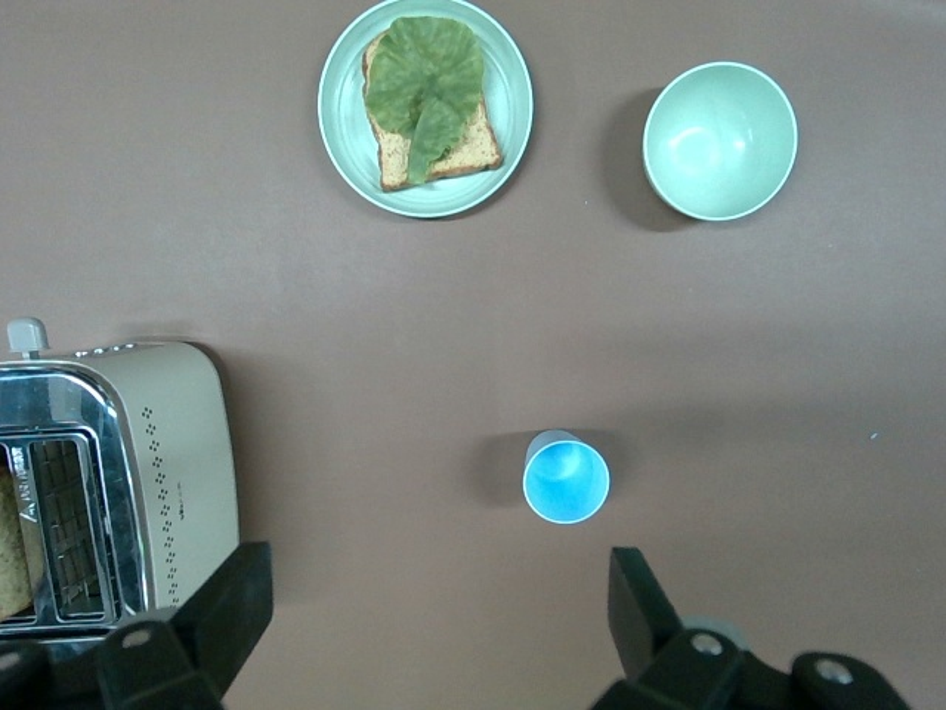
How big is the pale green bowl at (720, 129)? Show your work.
Physical span ≈ 13.5 cm
Edges: (720, 62), (720, 219)
Span in the image = 219 − 62 = 157 px
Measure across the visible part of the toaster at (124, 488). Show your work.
Physical span ≈ 18.1 cm
Edges: (14, 488), (234, 488)
Span in the image = 234 − 14 = 220 px
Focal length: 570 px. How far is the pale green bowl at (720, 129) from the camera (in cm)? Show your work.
Depth = focal length × physical span / span in the image = 570 × 13.5 / 157 = 49.0 cm
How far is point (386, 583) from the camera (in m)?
0.613
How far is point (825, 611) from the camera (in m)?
0.613
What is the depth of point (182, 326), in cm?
58.0
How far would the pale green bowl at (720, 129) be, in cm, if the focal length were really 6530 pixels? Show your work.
Depth = focal length × physical span / span in the image = 6530 × 13.5 / 157 = 561.5 cm
